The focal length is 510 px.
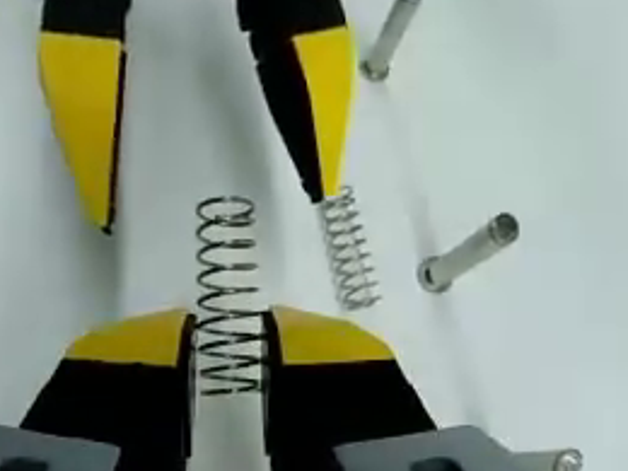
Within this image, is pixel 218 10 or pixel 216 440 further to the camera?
pixel 218 10

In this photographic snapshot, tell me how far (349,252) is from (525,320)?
0.308 feet

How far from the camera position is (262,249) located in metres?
0.209

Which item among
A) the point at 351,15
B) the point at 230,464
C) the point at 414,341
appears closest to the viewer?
the point at 230,464

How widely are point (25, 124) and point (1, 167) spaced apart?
24mm

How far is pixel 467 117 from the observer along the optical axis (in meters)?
0.262

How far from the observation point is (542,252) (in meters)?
0.243

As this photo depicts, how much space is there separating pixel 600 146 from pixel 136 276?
0.269 m

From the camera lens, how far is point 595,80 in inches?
11.95

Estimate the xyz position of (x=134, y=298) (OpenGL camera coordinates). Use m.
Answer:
(-0.067, -0.026, -0.189)

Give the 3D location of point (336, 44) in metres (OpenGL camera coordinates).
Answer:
(0.007, 0.053, -0.138)

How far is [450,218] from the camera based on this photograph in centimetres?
23.6

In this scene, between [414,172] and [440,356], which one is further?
[414,172]

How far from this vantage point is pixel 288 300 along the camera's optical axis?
204 millimetres

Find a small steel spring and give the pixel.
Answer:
[228, 274]

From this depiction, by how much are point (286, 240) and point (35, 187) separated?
108 millimetres

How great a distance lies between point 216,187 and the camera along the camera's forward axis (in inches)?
8.41

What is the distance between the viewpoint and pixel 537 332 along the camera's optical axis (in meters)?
0.226
